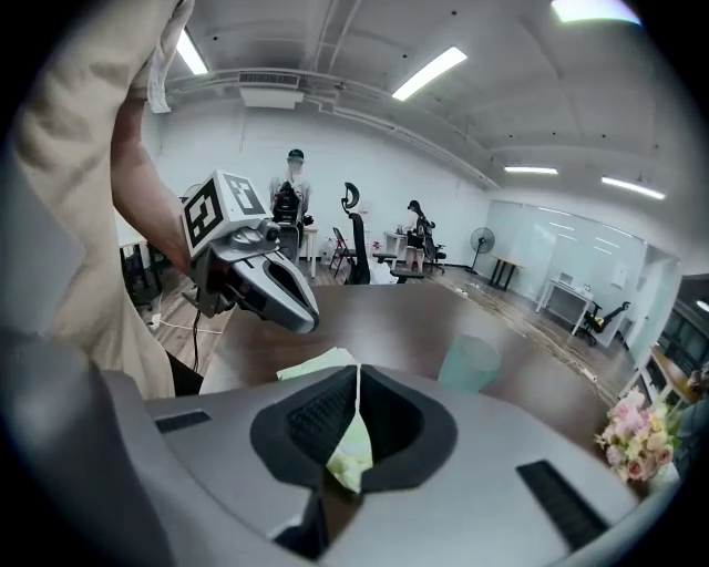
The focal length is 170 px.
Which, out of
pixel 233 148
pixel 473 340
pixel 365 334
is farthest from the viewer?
pixel 233 148

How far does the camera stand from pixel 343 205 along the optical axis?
112.5cm

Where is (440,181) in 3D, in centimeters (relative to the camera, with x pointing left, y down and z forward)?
(-202.9, -256.5, 350.5)

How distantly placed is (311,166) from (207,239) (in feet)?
11.301

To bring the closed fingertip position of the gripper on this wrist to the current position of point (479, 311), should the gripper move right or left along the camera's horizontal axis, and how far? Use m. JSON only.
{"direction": "right", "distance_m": 0.448}

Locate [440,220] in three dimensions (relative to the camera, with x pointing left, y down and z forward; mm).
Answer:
(-2122, -1649, 3919)

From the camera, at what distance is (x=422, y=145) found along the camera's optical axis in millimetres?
2818

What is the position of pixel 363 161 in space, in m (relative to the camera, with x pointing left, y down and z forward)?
(-0.113, -2.480, 2.906)

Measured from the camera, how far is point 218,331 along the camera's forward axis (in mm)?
1194

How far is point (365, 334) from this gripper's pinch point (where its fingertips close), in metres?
0.264

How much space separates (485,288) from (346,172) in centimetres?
390.4

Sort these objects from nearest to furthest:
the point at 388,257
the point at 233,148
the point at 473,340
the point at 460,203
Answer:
the point at 473,340
the point at 388,257
the point at 233,148
the point at 460,203

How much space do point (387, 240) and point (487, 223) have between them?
3414mm

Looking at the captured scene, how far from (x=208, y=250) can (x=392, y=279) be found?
1377 mm

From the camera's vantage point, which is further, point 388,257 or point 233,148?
point 233,148

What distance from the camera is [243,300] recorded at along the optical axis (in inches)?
6.05

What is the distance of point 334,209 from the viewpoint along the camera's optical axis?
3119mm

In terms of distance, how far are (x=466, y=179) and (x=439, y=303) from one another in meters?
5.070

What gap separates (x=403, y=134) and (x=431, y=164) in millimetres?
1156

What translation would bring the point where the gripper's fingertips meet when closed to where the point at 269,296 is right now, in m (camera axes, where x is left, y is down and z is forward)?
(0.079, -0.042, 0.045)

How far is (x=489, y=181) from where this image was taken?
347.1 centimetres

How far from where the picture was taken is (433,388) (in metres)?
0.070

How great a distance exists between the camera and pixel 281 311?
15.9 centimetres

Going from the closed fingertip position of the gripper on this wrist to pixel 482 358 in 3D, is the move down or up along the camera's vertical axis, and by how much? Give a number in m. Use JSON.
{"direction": "down", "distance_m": 0.052}

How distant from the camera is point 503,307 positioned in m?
2.467

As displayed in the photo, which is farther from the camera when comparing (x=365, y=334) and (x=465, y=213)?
(x=465, y=213)
